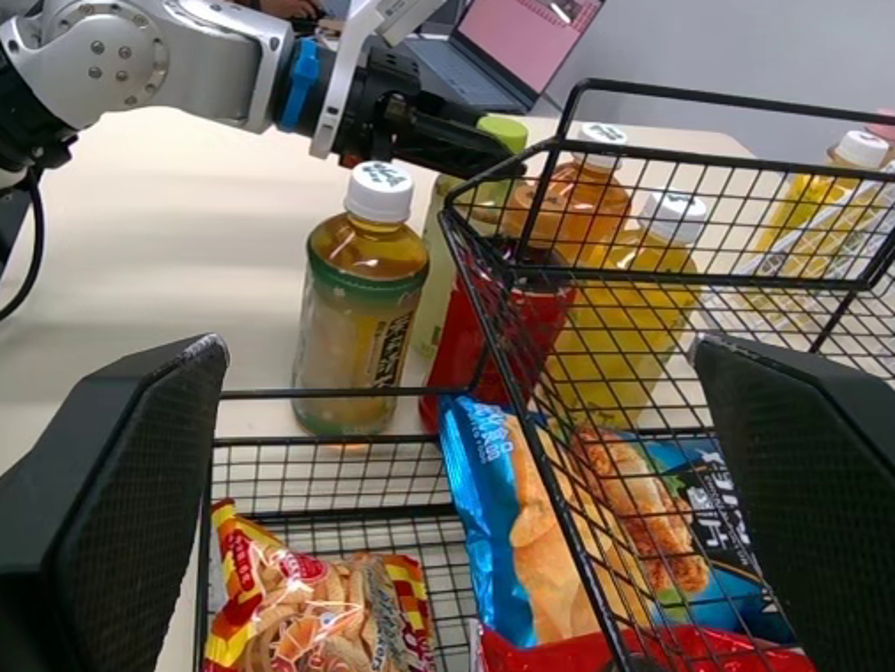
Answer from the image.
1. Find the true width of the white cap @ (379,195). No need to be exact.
about 28 mm
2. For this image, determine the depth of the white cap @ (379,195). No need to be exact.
about 296 mm
